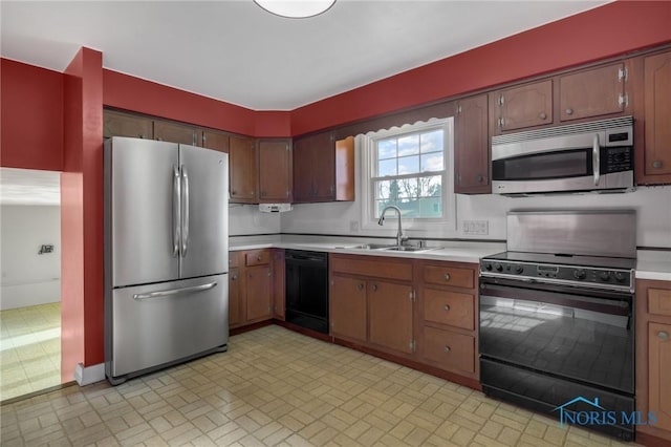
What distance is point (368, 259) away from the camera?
10.3 feet

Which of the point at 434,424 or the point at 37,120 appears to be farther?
the point at 37,120

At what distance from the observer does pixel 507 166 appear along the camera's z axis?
2.52 meters

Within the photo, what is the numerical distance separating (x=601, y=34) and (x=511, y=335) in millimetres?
1973

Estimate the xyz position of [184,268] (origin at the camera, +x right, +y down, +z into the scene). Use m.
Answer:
(-1.29, 0.38, 3.00)

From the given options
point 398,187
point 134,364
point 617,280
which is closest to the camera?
point 617,280

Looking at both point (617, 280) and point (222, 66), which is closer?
point (617, 280)

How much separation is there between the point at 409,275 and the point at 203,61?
2469 mm

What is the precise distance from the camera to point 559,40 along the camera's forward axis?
2.34m

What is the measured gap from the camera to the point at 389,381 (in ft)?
8.80

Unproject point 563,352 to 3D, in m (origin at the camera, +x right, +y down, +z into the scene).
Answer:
(1.37, 0.77, 2.11)

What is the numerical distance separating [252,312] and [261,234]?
114cm

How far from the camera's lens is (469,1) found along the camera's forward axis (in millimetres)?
2170

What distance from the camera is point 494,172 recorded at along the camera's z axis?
2588 millimetres

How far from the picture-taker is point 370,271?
3121 millimetres

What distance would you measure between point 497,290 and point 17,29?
374cm

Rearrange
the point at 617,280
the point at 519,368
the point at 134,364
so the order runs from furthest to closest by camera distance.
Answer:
1. the point at 134,364
2. the point at 519,368
3. the point at 617,280

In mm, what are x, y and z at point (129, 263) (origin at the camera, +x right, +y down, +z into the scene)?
(-1592, 312, 2717)

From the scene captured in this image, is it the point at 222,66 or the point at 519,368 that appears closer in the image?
the point at 519,368

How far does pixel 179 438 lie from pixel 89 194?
1.89 meters

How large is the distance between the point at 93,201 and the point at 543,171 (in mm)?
3309

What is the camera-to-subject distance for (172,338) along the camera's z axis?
116 inches

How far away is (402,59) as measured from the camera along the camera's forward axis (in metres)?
2.93
